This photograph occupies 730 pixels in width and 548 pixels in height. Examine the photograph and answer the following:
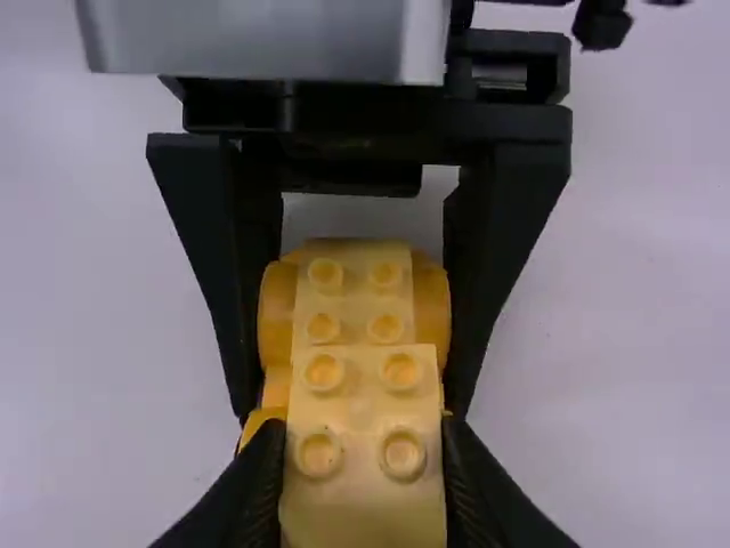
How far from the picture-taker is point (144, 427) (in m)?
0.141

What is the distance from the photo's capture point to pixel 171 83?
0.108m

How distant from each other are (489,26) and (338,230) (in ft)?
0.564

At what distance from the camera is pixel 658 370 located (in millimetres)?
153

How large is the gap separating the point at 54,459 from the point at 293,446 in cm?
9.7

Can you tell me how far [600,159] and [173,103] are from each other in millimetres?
208

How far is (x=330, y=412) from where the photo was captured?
9.2cm

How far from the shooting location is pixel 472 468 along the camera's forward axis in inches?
2.77

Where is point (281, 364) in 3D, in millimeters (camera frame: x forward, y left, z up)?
(118, 22, -22)

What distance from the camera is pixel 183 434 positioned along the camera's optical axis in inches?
5.52

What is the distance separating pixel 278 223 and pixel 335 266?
46 millimetres

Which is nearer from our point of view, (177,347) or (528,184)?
(528,184)

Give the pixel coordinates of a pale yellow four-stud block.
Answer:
(363, 515)

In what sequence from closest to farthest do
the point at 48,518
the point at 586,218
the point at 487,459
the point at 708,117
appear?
the point at 487,459 < the point at 48,518 < the point at 586,218 < the point at 708,117

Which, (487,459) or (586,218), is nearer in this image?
(487,459)

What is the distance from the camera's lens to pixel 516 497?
0.201 feet

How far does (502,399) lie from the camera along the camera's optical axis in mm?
147

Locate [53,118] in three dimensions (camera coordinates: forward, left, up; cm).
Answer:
(21.6, 15.3, 7.9)
